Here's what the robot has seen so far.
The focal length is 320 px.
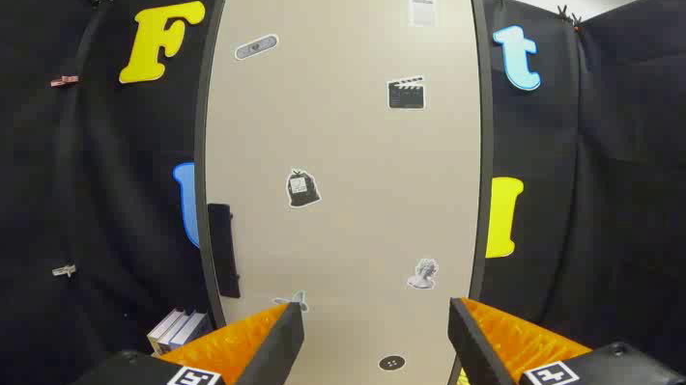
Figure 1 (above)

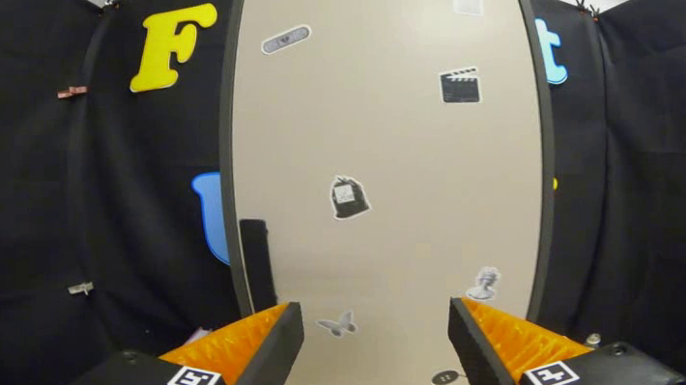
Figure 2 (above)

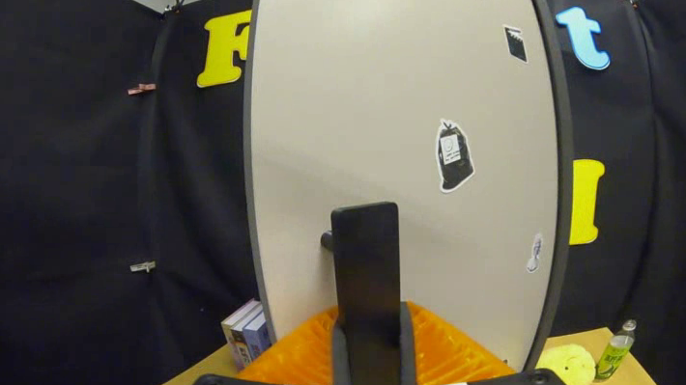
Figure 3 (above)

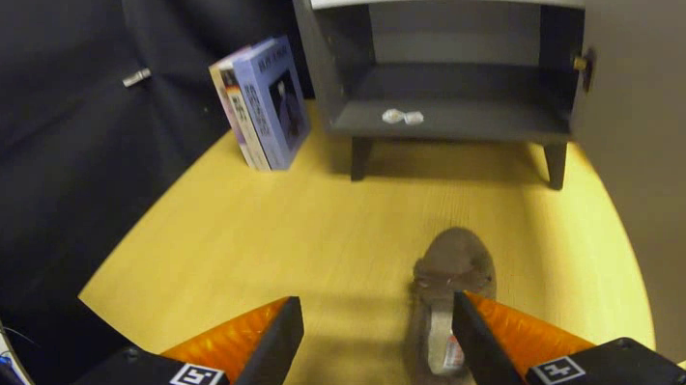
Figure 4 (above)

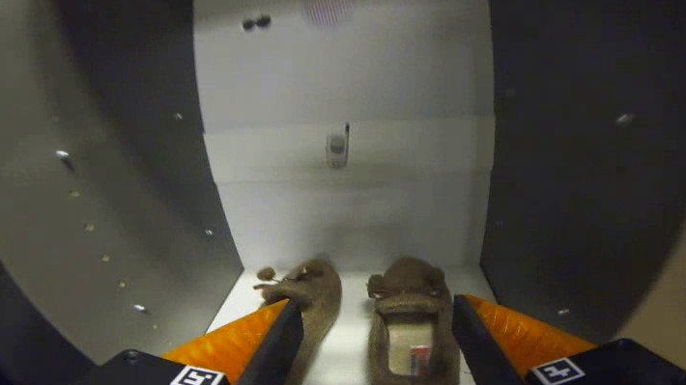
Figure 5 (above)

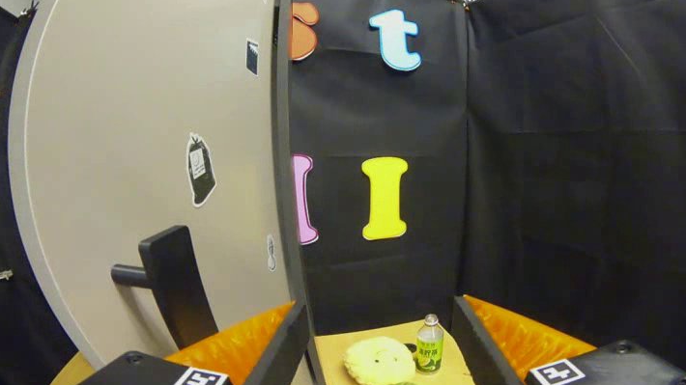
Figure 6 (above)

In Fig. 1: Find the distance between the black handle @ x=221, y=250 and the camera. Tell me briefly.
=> Roughly 38.4 centimetres from the viewpoint.
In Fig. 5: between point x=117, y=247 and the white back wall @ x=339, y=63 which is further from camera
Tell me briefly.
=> The white back wall @ x=339, y=63 lies farther out.
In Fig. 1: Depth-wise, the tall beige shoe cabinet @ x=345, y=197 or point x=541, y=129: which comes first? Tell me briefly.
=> Should be the tall beige shoe cabinet @ x=345, y=197.
